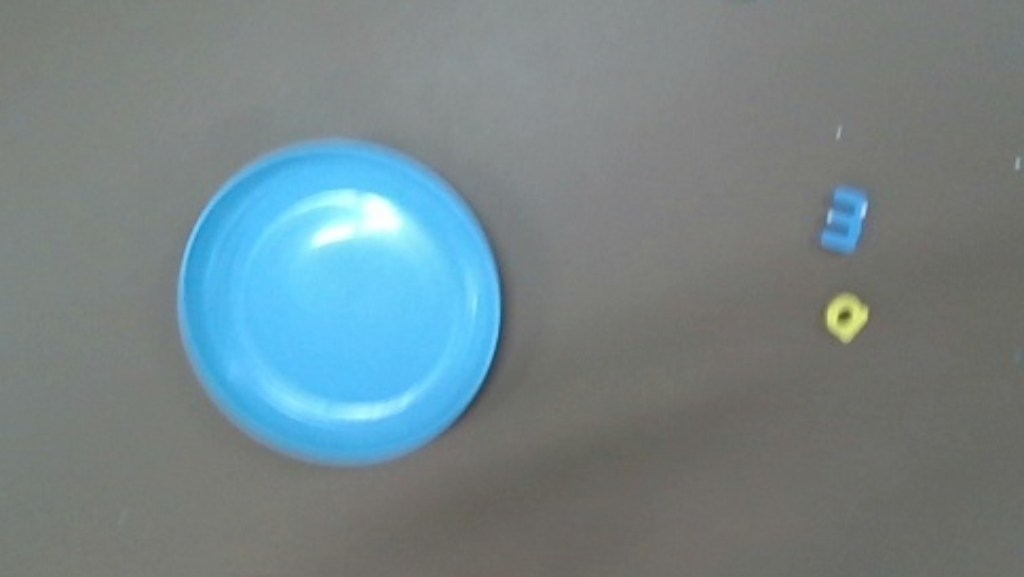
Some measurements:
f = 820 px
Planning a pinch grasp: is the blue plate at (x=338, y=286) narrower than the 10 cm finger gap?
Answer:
no
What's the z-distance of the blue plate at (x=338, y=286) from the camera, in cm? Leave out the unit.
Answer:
52.2
